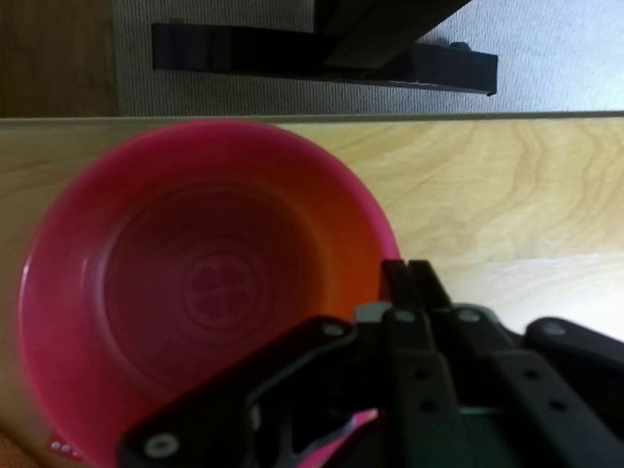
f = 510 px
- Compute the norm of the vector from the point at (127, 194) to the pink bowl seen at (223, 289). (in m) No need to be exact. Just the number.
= 0.05
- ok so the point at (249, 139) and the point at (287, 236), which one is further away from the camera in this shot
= point at (287, 236)
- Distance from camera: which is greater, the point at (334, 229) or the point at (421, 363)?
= point at (334, 229)
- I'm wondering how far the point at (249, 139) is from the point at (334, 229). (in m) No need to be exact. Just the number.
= 0.05
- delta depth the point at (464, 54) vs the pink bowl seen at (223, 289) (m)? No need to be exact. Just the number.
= 0.74
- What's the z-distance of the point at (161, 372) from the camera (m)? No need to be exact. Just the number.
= 0.18
